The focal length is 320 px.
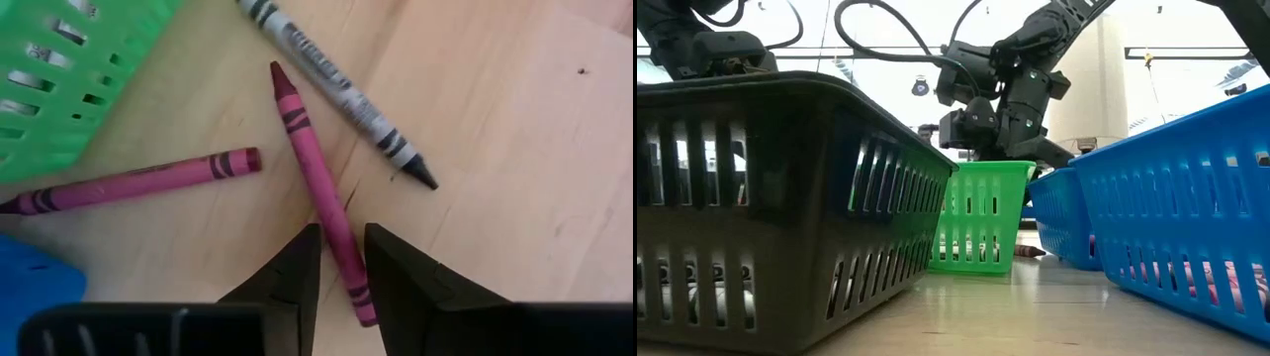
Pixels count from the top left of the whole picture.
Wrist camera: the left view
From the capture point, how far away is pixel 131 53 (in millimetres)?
98

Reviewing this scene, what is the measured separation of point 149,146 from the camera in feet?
0.351

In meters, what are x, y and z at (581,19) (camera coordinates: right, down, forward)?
(0.088, -0.052, 0.104)

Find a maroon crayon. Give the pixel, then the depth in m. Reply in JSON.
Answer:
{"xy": [317, 188], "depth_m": 0.101}

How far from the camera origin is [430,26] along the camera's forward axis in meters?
0.105

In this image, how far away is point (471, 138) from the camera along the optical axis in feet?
0.345

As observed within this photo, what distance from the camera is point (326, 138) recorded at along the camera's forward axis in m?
0.106

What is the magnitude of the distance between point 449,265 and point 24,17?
124 millimetres

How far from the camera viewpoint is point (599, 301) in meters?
0.106

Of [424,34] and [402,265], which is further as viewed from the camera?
[424,34]

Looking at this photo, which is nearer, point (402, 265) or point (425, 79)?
point (402, 265)

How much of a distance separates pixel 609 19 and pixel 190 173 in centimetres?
14.4

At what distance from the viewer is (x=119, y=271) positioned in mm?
108

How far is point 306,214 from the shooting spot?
0.107 meters

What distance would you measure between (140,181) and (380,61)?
0.087m

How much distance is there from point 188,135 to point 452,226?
3.65 inches

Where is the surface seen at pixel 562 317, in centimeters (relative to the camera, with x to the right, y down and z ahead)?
(2.7, 1.5, 3.5)
